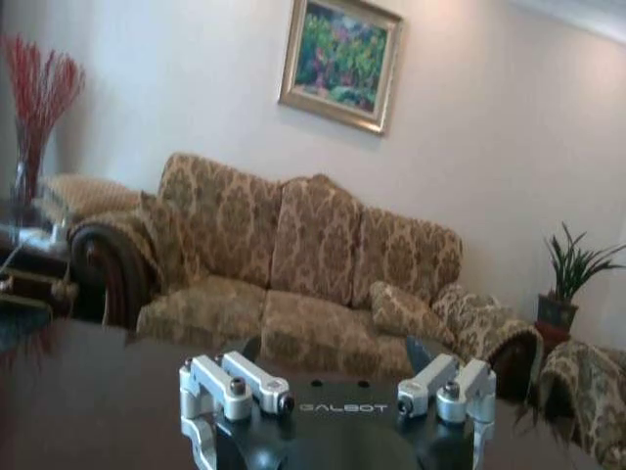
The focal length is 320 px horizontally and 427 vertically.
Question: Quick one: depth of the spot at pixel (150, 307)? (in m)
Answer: 1.371 m.

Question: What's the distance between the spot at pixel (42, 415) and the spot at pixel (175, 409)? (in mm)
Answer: 239 mm.

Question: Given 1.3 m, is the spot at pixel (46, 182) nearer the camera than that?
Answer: No.

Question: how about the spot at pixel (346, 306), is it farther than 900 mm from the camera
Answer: Yes.

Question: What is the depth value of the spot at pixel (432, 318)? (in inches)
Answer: 67.9 in.

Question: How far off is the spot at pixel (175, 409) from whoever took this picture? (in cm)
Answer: 71.2 cm.

